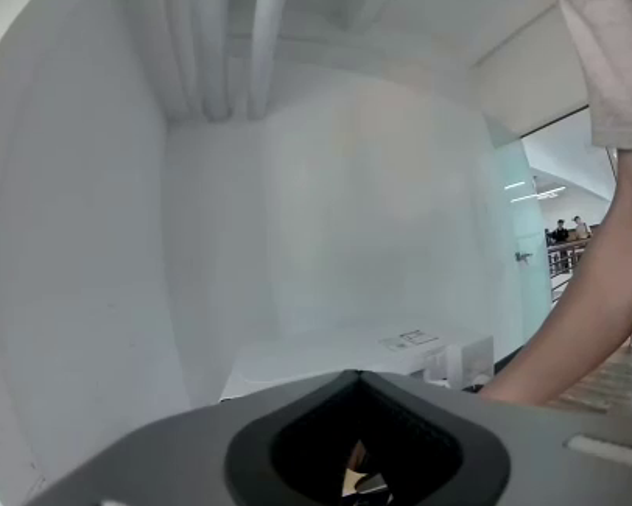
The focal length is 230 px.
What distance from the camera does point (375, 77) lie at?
1355 millimetres

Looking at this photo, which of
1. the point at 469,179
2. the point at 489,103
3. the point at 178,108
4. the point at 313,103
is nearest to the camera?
the point at 178,108

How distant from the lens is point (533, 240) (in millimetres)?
1654

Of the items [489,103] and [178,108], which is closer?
[178,108]

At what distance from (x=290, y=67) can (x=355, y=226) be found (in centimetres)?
103.5

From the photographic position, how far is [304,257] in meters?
1.131

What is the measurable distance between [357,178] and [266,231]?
1.823 feet

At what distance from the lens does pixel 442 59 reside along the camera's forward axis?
1.598 m

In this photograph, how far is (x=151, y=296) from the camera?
2.701ft

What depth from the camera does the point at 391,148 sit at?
1.305 m

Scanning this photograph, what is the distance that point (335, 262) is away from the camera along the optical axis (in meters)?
1.162

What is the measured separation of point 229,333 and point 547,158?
3.703 m

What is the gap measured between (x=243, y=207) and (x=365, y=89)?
1.071 metres

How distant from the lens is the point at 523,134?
5.377 ft

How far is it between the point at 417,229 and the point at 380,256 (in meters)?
0.307

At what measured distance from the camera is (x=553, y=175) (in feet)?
6.572

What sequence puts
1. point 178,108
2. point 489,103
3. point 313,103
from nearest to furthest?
point 178,108
point 313,103
point 489,103

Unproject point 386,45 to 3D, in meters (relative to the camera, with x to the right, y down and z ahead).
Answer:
(0.489, -1.649, 1.451)

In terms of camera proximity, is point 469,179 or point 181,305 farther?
point 469,179

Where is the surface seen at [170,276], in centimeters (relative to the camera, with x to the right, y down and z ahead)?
(-64.6, 9.9, 98.7)

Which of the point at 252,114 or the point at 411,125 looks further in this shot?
the point at 411,125

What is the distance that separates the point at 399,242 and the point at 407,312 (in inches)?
15.86

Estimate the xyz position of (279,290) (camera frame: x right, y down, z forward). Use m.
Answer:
(-0.171, 0.172, 1.091)
